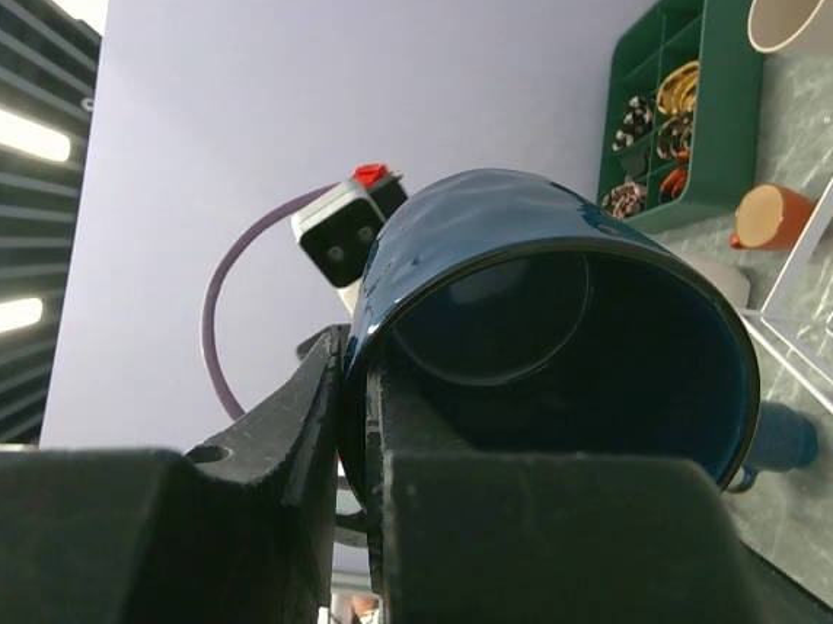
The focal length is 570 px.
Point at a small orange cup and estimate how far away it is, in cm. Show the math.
Location: (772, 213)
Opposite edges: (756, 248), (785, 188)
Span in the image = √((785 - 756)² + (248 - 188)²) = 67 px
Real span ≈ 6.0 cm
Distance = focal length × real span / span in the image = 570 × 6.0 / 67 = 51.0 cm
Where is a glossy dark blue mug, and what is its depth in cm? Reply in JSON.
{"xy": [552, 332], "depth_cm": 19.4}
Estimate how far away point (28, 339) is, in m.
3.602
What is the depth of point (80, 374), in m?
0.890
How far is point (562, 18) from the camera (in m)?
0.917
